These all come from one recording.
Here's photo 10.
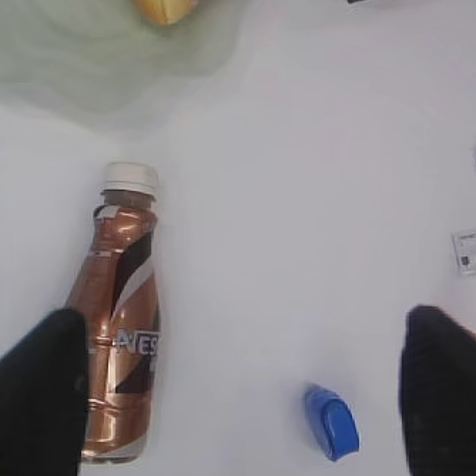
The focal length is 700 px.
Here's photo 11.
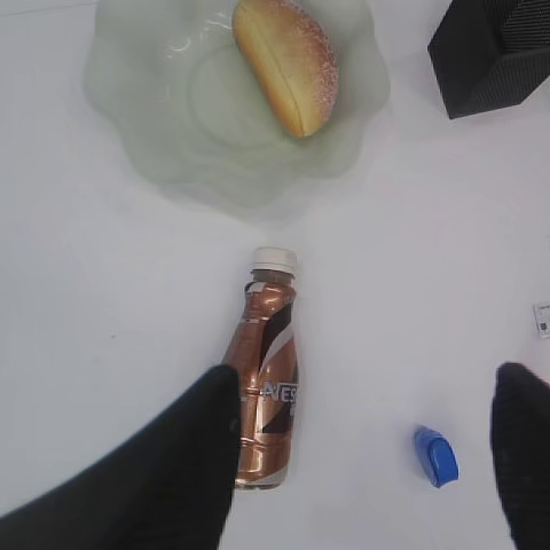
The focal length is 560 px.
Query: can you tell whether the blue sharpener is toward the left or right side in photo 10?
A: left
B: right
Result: B: right
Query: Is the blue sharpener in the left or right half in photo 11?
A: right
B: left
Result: A: right
